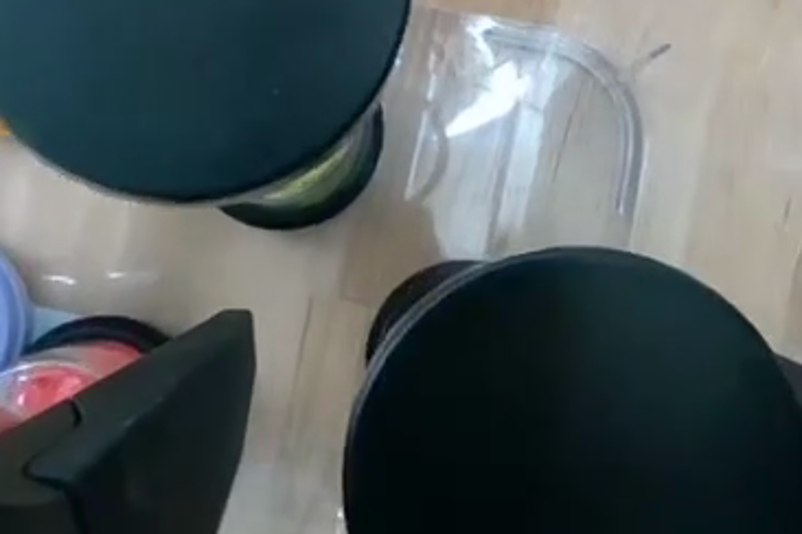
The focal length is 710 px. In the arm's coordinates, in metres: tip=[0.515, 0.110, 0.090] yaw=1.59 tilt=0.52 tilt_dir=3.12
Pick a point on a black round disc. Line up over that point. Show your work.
Black round disc: pixel (583, 486)
Where the gripper would land: (456, 357)
Offset right in the picture ≈ 0.008 m
Offset up in the picture ≈ -0.012 m
Picture right, in the arm's axes = (cos(yaw), sin(yaw)) = (cos(1.59), sin(1.59)) = (-0.019, 1.000)
Picture up, in the arm's axes = (-sin(yaw), cos(yaw)) = (-1.000, -0.019)
Move = offset right × picture right + offset up × picture up = 0.008 × (-0.019, 1.000) + (-0.012) × (-1.000, -0.019) = (0.012, 0.008) m
Goal = tip + move = (0.515, 0.110) + (0.012, 0.008) = (0.527, 0.118) m
Distance to move = √(0.012² + 0.008²) = 0.014 m
Lined up to begin with (within 0.02 m)? 0.014 < 0.02, so yes
